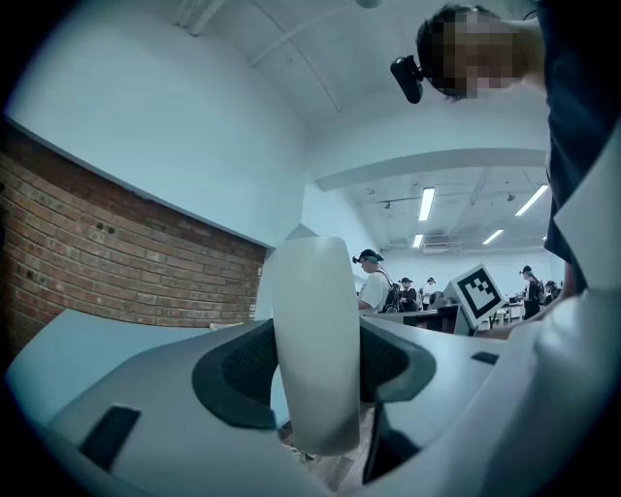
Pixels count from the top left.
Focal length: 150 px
* **the spot at column 317, row 198 camera depth:** 1.4 metres
* **the spot at column 429, row 209 camera depth:** 2.5 metres
* **the spot at column 200, row 228 camera depth:** 0.8 metres
* **the spot at column 336, row 114 camera depth:** 1.5 metres
* **the spot at column 423, row 144 camera depth:** 0.9 metres
* **the spot at column 393, row 213 camera depth:** 3.4 metres
* **direct distance the spot at column 393, row 213–the spot at column 337, row 267:** 4.0 metres
* **est. distance the spot at column 336, row 114 to the spot at column 317, row 198:** 1.2 metres
